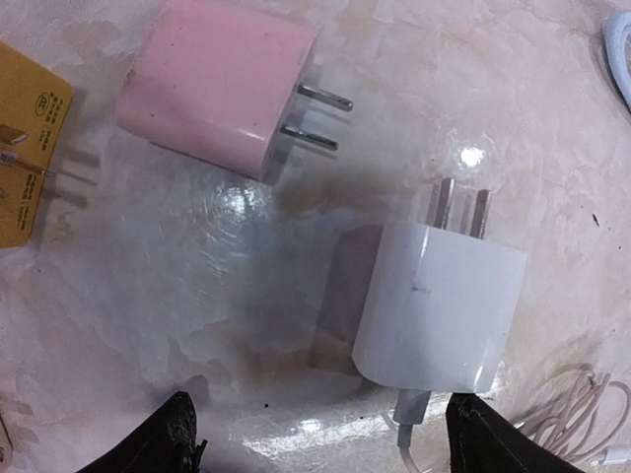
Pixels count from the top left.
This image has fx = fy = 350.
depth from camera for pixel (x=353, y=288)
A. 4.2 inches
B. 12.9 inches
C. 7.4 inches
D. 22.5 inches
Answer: A
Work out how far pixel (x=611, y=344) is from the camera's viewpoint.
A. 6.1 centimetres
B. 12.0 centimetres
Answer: B
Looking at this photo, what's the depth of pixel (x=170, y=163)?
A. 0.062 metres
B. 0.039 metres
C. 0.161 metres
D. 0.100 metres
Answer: D
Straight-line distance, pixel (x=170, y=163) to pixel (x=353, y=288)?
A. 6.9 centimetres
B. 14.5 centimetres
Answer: A
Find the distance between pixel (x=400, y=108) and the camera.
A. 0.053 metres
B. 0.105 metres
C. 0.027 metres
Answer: B
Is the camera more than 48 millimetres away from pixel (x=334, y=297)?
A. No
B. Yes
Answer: B
